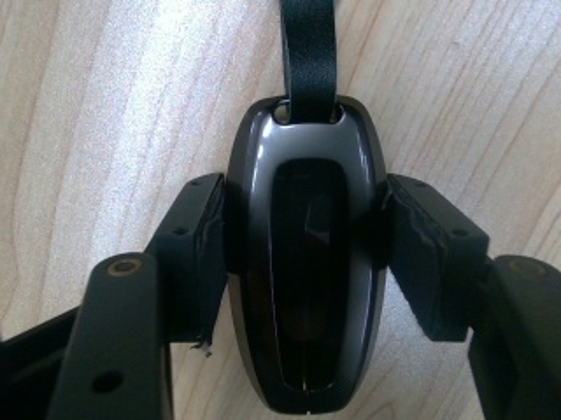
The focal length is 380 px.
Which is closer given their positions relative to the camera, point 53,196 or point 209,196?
point 209,196

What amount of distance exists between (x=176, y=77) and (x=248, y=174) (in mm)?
37

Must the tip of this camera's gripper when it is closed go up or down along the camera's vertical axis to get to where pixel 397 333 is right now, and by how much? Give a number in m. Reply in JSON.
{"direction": "down", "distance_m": 0.038}

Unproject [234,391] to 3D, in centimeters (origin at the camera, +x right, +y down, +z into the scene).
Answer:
(-1.6, 6.0, 12.6)

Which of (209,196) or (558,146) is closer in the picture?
(209,196)

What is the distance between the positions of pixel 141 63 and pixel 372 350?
0.097 meters

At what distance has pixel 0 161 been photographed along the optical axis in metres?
0.105

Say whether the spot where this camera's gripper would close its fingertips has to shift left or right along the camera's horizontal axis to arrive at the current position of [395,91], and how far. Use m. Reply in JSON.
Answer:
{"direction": "right", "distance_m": 0.022}

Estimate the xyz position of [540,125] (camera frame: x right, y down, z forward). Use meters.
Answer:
(0.074, -0.024, 0.108)

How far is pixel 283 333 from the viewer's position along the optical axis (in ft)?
0.308

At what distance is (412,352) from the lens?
0.125m

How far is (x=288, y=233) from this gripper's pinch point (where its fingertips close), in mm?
24

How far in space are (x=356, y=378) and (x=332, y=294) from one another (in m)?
0.024

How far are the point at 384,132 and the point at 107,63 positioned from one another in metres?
0.077

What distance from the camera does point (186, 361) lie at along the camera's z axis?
12.3cm

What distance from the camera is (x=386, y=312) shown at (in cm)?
12.1

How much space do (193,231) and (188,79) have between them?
0.162 feet

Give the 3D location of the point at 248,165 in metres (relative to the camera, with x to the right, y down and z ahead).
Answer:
(-0.007, -0.010, 0.086)

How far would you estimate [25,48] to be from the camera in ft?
0.321

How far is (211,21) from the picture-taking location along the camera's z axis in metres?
0.098

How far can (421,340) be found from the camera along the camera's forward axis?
12.4cm

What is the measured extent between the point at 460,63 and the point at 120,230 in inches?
4.19

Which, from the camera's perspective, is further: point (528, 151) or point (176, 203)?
point (528, 151)

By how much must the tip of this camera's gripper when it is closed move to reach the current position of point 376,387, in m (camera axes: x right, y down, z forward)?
(0.022, 0.058, 0.017)

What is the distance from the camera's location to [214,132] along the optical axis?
105mm
